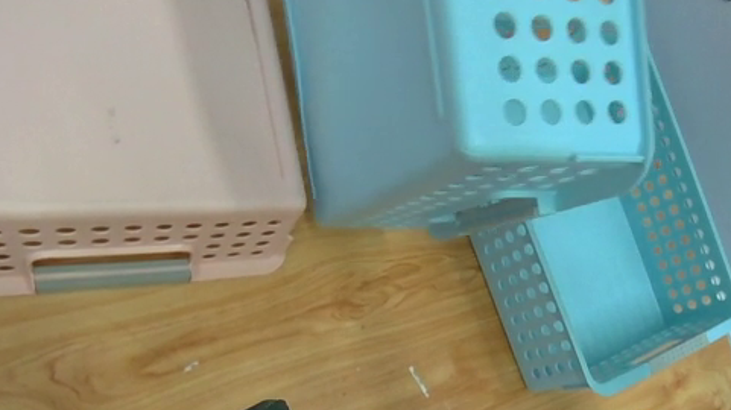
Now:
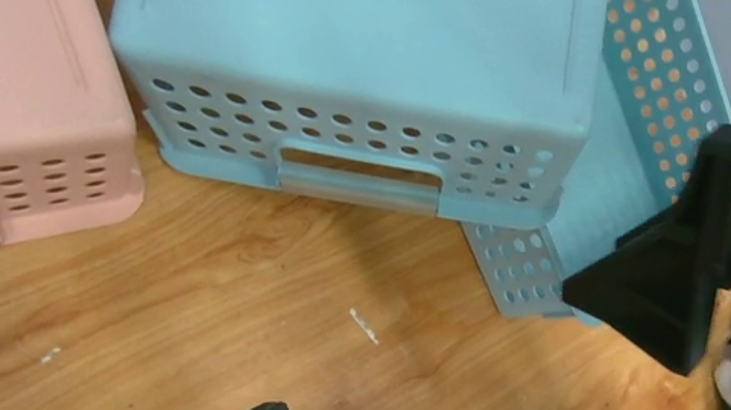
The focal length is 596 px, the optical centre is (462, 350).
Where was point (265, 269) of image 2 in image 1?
[350, 326]
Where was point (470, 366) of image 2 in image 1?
out of view
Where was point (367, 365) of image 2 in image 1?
out of view
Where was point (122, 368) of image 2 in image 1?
[238, 384]
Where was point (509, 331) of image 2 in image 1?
[535, 404]
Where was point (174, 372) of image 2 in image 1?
[273, 393]
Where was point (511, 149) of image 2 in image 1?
moved
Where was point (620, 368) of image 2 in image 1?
out of view
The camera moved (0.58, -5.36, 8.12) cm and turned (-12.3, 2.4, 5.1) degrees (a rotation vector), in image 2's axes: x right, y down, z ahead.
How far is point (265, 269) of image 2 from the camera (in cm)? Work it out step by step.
In image 1: (350, 326)
Lens distortion: small
Corrected for the turn = (350, 326) rotated by (12.3, -2.4, -5.1) degrees = (312, 206)
Parallax in y = 206 − 269 = -63 px
Pixels from centre = 206 − 350 = -144 px
Depth = (focal length × move down − pixels from centre × move ahead) ÷ parallax = (596 × (-5.36) − (-144) × 8.12) ÷ (-63) = (-3194.56 − (-1169.28)) ÷ (-63) = -2025.28 ÷ (-63) = 32.1 cm
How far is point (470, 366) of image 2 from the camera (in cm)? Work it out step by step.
In image 1: out of view, so can't triangulate
Depth ≈ 39.2 cm
